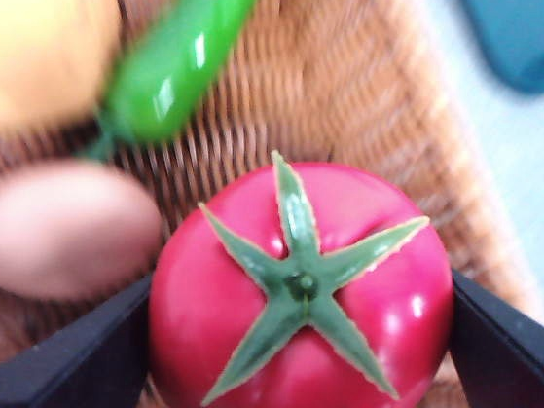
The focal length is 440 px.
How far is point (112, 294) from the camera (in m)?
0.17
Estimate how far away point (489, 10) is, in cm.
26.4
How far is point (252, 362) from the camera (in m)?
0.09
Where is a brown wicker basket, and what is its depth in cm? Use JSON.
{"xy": [329, 77], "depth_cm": 20.1}
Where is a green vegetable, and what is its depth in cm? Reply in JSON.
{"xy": [161, 81], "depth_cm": 17.9}
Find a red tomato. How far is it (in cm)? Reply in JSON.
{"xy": [205, 305], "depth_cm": 10.0}
